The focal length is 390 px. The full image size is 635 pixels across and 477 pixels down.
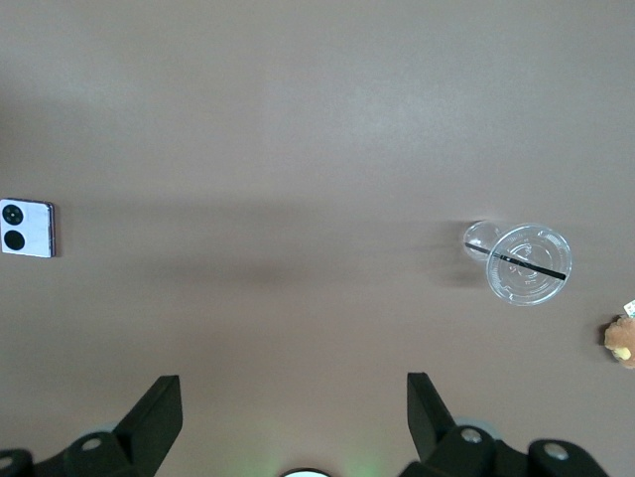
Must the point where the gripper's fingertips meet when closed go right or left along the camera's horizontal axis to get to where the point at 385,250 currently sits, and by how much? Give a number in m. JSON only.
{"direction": "right", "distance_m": 0.111}

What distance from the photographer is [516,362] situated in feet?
2.035

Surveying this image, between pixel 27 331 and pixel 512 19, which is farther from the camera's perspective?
pixel 27 331

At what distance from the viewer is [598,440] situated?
0.646 metres

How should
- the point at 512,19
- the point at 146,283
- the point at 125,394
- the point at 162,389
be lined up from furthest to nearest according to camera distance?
the point at 125,394 > the point at 146,283 > the point at 512,19 > the point at 162,389

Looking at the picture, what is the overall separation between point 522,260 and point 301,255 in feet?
0.996

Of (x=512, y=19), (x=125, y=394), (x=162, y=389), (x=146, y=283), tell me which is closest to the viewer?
(x=162, y=389)

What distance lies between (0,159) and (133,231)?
222 millimetres

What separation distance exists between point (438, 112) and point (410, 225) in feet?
0.541

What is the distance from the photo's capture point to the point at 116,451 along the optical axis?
100mm

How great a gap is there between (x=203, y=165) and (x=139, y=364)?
0.353 metres

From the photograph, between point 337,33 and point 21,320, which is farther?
point 21,320

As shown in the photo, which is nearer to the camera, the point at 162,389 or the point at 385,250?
the point at 162,389

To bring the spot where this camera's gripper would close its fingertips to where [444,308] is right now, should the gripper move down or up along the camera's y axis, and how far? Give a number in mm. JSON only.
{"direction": "down", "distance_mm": 48}

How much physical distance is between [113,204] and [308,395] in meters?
0.437

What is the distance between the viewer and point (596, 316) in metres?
0.600

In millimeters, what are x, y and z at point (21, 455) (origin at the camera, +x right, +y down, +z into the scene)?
(-76, 55, 98)

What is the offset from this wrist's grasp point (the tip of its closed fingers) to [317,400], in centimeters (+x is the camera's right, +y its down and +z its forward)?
(0.7, 21.1, 48.2)

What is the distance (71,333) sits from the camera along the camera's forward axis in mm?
634

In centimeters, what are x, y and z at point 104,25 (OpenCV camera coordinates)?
(-30.1, -30.0, 53.2)

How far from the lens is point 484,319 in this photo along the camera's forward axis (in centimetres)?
60.6

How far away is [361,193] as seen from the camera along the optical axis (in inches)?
22.45

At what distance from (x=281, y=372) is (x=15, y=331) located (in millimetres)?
450

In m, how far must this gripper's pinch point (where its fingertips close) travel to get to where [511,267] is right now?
0.373

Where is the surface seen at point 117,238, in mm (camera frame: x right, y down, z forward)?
(-316, -3, 597)

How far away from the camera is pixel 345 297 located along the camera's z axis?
0.605m

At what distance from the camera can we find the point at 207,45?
0.533 m
